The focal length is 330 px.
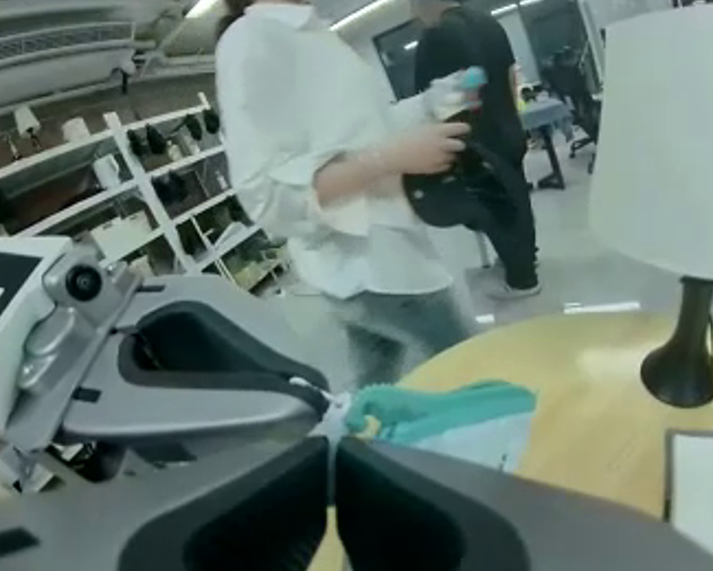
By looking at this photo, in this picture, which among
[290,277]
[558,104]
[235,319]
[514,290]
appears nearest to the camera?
[235,319]

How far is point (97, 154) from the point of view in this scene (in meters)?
2.218

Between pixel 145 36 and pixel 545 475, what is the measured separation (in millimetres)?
4165

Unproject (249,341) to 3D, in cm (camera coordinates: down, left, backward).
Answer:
(2.4, 4.5, -13.3)

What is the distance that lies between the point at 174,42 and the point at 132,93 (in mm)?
902

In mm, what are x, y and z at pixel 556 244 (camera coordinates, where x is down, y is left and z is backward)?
(-263, -1343, -2049)

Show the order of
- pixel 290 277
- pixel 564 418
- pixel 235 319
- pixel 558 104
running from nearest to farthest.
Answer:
pixel 235 319 < pixel 564 418 < pixel 558 104 < pixel 290 277

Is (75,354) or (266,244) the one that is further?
(266,244)

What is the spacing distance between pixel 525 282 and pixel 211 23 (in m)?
4.165

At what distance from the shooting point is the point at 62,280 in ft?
0.393

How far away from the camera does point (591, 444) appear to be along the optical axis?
303mm

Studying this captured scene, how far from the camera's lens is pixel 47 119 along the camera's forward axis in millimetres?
2002

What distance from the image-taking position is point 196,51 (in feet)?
11.228

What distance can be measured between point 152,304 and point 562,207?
2959 millimetres

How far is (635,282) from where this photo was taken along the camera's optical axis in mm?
1480

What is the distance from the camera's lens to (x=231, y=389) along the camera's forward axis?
0.374 feet

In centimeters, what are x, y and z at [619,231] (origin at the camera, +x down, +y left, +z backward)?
(-4.1, -21.3, -22.9)

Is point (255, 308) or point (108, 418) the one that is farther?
point (255, 308)

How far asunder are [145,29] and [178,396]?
12.981ft

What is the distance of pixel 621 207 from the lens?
0.223 m

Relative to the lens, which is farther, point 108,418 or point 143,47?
point 143,47

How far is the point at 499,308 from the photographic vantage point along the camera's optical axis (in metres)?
1.761

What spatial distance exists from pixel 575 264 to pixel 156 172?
305.2 cm
